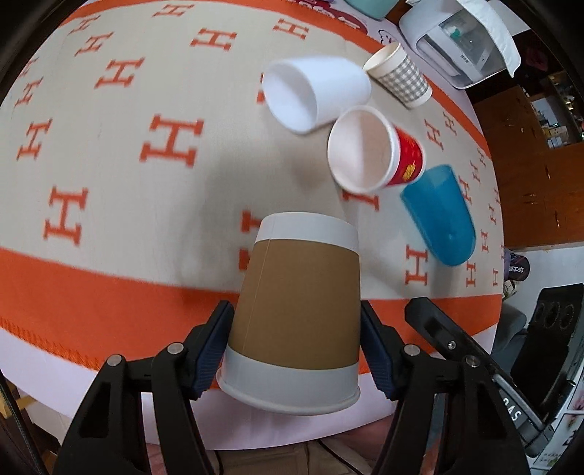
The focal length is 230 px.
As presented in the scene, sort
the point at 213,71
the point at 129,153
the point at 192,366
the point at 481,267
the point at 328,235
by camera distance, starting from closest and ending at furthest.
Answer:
the point at 192,366 → the point at 328,235 → the point at 129,153 → the point at 213,71 → the point at 481,267

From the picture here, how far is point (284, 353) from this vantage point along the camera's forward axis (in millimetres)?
77

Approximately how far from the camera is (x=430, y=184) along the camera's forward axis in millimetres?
186

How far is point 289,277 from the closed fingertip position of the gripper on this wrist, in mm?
48

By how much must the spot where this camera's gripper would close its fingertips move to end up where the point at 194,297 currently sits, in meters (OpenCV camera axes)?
(-0.066, -0.001, 0.011)

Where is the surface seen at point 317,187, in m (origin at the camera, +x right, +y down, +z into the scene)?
(0.022, -0.051, 0.184)

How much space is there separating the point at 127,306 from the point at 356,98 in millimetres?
243

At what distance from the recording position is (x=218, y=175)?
154 millimetres

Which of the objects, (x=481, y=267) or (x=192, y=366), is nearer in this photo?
(x=192, y=366)

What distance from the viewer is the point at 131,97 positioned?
125 millimetres

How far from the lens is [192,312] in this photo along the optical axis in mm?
141

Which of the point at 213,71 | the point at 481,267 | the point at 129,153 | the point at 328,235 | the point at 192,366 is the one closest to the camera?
the point at 192,366

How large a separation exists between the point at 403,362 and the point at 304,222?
7.1 centimetres

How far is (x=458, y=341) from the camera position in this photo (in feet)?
0.305

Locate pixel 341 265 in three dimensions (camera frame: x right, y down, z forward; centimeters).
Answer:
(2.2, 0.7, 9.5)

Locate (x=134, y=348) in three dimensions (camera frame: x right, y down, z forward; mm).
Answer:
(-112, 72, 121)

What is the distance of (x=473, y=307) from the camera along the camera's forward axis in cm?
29.3

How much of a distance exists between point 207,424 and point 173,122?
24.7 centimetres

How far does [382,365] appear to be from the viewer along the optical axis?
7.5 cm

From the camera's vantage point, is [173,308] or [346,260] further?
[173,308]

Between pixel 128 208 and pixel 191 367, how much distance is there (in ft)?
0.397

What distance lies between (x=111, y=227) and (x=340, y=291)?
154mm

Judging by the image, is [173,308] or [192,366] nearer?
[192,366]

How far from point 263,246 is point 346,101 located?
143mm

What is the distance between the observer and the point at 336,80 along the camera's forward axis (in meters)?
0.137

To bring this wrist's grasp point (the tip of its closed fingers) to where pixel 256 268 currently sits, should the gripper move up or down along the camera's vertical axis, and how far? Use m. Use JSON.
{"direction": "up", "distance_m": 0.026}

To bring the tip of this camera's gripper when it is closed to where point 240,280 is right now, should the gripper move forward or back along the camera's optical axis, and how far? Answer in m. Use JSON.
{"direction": "forward", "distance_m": 0.025}
